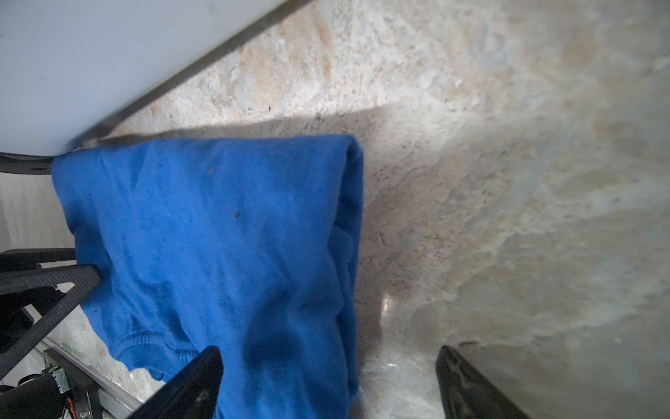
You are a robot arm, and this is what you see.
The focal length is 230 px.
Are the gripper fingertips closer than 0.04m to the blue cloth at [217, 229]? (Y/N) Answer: N
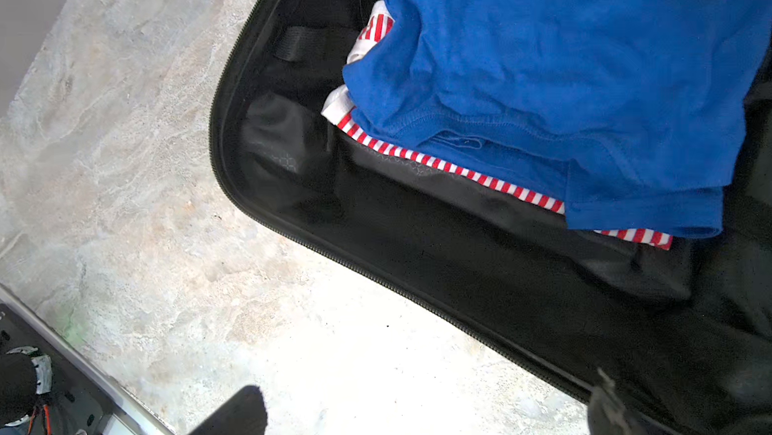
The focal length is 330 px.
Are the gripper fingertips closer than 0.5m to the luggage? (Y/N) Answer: Y
